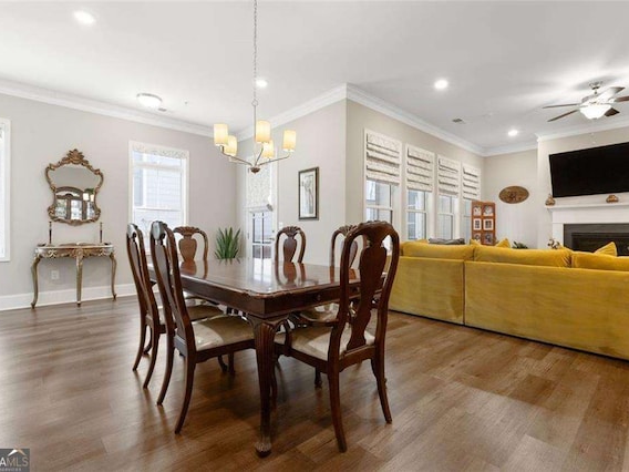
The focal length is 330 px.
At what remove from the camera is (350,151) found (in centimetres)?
451

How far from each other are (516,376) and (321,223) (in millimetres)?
3011

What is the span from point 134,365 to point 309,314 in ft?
4.51

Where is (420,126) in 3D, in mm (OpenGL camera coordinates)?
(1879, 1939, -5830)

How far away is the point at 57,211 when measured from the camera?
4.60m

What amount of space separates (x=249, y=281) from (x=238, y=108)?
4.03 meters

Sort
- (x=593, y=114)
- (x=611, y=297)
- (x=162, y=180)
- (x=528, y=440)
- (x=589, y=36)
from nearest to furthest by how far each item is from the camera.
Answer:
1. (x=528, y=440)
2. (x=611, y=297)
3. (x=589, y=36)
4. (x=593, y=114)
5. (x=162, y=180)

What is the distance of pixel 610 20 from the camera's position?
3.03 metres

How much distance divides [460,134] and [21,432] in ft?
24.1

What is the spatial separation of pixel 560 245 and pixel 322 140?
5.00 m

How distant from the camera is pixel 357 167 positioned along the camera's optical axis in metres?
4.60

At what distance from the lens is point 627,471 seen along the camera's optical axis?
142cm

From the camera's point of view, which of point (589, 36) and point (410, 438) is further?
point (589, 36)

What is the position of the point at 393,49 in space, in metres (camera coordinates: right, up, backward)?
(0.86, 2.02, -3.55)

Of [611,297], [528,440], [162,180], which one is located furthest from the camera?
[162,180]

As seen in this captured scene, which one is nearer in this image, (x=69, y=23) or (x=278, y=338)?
(x=278, y=338)

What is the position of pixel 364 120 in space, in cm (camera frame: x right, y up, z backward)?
(73, 167, -473)

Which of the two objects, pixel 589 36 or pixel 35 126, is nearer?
pixel 589 36

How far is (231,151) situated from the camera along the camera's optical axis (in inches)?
121

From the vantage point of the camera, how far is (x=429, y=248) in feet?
12.6

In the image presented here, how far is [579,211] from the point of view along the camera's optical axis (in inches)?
239

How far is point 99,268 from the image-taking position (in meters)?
4.94

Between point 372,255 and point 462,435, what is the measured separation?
1046mm
